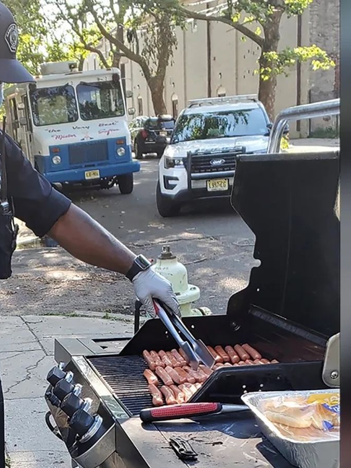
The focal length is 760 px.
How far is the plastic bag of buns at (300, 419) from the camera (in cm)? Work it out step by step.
Edges: (262, 412), (339, 403)
Real size ≈ 23.0 cm
Size in pixels = √((339 − 262)² + (412 − 403)²) = 78 px
Depth = focal length × real size / size in pixels = 760 × 23.0 / 78 = 224.1 cm
